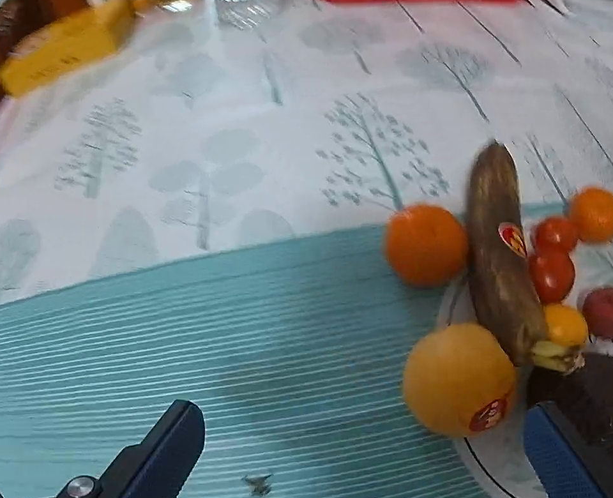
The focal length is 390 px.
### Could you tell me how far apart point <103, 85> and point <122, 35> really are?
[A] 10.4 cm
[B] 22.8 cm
A

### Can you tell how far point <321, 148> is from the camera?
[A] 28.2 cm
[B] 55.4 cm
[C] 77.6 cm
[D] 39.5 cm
A

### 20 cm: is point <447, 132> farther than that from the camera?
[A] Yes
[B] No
A

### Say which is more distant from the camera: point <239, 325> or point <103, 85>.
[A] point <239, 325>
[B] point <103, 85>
B

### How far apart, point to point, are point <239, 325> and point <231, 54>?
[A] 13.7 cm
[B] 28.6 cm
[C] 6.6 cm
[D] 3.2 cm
B

